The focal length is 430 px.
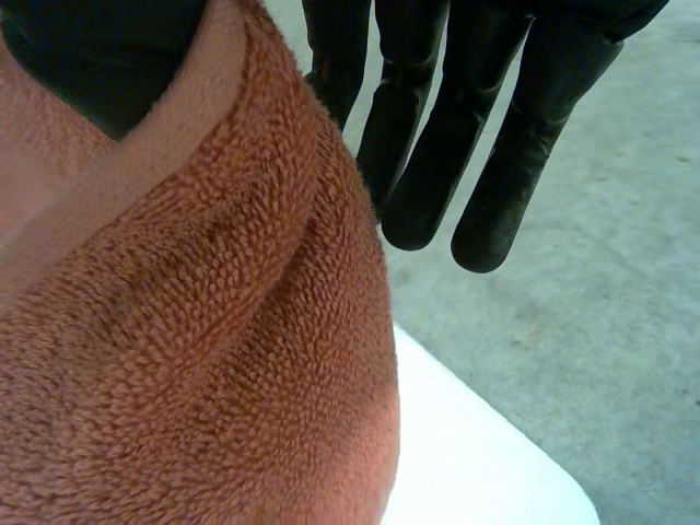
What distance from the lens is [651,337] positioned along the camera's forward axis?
2.000 ft

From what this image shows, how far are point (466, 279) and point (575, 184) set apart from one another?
0.687 ft

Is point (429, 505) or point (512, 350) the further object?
point (512, 350)

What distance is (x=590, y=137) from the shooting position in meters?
0.60

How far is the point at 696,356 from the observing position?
0.59 meters

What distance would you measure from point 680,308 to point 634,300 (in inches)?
2.21

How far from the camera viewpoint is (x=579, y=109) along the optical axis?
0.60m

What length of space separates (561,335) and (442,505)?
13.73 inches

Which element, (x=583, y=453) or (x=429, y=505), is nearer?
(x=429, y=505)

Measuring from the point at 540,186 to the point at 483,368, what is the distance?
0.30 m

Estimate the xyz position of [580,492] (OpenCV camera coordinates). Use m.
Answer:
(0.353, 0.353, 0.644)

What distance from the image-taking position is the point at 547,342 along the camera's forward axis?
0.66 meters

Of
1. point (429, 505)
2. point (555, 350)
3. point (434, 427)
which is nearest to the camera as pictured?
point (429, 505)

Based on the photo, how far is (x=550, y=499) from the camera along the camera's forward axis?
22.51 inches

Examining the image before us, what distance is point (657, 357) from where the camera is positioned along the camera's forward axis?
0.61 metres

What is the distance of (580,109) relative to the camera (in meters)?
0.59

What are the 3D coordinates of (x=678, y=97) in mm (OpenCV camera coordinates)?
(434, -210, 557)

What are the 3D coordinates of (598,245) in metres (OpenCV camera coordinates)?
(0.363, -0.019, 0.615)

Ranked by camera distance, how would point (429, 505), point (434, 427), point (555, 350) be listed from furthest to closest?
1. point (555, 350)
2. point (434, 427)
3. point (429, 505)

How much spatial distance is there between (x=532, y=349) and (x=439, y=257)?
0.20m

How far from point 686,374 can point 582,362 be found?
5.14 inches

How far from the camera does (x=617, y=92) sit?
57.9 centimetres
